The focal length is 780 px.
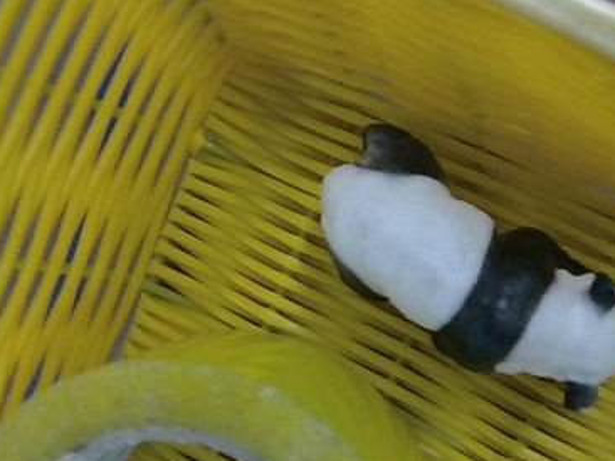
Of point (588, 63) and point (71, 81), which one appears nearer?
point (588, 63)

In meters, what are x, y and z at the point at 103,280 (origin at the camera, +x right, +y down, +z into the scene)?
(-0.056, 0.014, 0.220)

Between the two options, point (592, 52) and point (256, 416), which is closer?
point (592, 52)

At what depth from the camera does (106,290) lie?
22.2cm

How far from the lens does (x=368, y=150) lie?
0.190 m

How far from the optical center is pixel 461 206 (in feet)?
0.555

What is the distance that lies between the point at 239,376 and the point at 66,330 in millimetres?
72

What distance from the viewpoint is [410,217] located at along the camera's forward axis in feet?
0.537

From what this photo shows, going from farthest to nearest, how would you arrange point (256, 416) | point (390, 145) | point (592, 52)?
point (390, 145)
point (256, 416)
point (592, 52)

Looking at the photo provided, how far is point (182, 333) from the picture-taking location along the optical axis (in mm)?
225

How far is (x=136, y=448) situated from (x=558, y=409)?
120 mm

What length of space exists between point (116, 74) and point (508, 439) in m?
0.137

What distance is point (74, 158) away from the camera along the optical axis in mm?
202

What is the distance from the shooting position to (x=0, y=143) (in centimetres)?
18.8

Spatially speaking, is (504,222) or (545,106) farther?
(504,222)

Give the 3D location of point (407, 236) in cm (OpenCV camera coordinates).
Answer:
(2.1, 0.1, 16.2)

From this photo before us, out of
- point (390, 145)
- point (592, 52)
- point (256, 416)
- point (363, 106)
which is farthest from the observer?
point (363, 106)

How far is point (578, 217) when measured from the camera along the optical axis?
0.641ft

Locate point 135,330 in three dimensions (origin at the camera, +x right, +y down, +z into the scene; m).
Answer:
(-0.049, 0.029, 0.230)

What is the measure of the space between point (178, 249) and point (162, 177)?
0.021m

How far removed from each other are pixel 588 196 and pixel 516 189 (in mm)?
19

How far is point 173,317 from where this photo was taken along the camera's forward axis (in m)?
0.226

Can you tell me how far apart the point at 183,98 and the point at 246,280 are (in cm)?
5.2
